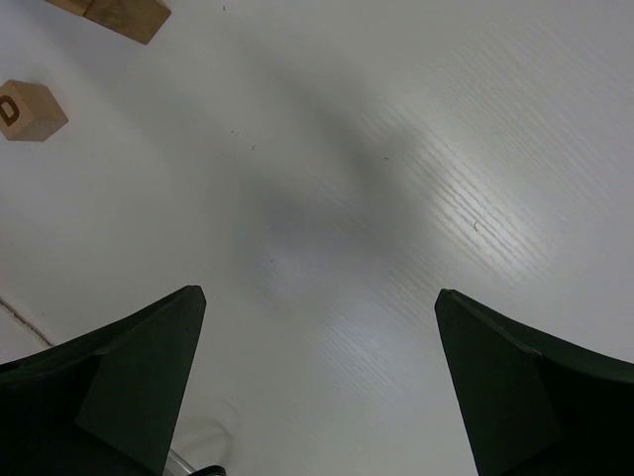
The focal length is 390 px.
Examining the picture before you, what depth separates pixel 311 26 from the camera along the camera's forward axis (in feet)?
0.808

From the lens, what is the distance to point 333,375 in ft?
0.978

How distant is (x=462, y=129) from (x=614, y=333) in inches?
6.68

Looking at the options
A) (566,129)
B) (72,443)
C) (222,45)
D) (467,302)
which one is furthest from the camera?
(222,45)

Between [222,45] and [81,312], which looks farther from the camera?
[81,312]

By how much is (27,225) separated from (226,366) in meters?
0.199

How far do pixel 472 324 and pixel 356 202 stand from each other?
161mm

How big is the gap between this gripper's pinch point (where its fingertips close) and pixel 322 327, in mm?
148

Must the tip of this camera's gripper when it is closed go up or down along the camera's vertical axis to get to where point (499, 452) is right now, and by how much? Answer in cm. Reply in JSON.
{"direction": "down", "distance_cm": 3.1}

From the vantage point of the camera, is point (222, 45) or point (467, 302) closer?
point (467, 302)

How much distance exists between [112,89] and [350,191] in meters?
0.186

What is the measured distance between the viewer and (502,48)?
0.231 meters

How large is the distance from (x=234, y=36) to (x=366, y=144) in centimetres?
11.3

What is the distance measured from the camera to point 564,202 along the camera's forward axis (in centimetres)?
24.4

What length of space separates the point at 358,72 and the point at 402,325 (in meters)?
0.174

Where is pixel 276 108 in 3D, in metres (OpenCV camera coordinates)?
(-0.032, -0.090, 0.261)

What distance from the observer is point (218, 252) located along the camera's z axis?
29.2 cm

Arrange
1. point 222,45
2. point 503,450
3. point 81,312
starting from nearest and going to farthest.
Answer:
point 503,450 < point 222,45 < point 81,312

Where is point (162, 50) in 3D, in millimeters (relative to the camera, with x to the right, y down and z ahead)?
(-111, -132, 265)

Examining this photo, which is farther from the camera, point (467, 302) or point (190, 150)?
point (190, 150)

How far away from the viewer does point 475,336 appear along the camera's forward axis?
0.113 meters

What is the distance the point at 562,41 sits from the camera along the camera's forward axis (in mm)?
225

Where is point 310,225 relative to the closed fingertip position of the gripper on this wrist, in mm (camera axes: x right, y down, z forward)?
(-7, -34, 126)

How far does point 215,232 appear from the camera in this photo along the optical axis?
0.288 meters

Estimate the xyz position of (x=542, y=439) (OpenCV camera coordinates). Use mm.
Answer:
(44, 40, 78)

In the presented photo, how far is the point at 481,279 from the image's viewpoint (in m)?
0.263

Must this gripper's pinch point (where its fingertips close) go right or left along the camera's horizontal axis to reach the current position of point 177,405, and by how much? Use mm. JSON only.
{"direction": "left", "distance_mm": 44}
